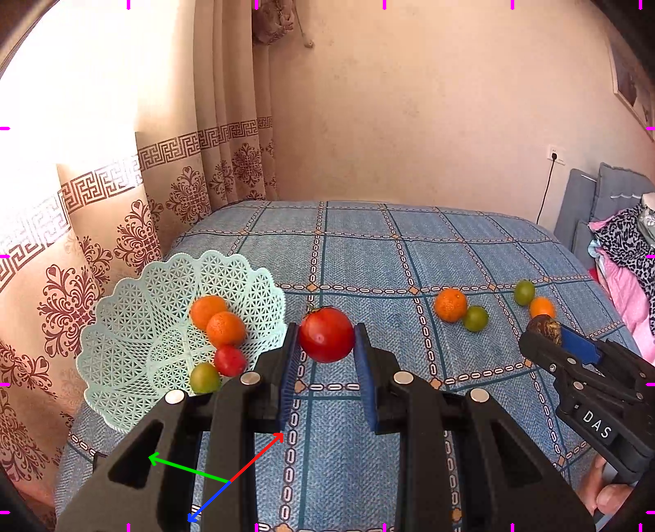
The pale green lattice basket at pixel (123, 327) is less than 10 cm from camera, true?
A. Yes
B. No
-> B.
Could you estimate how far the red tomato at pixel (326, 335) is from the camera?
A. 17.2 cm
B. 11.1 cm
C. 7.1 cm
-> B.
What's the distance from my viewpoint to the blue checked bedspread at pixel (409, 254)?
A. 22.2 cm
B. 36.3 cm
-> B.
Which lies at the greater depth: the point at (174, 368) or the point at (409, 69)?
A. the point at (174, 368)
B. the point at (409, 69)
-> B.
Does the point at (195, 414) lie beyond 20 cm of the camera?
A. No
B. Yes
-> A.
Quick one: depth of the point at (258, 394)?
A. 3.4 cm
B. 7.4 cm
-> B.
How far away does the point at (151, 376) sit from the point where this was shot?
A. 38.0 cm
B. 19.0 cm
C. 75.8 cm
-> B.
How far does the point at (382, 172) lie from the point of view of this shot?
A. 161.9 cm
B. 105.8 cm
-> B.
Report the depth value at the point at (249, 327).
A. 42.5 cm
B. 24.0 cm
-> B.
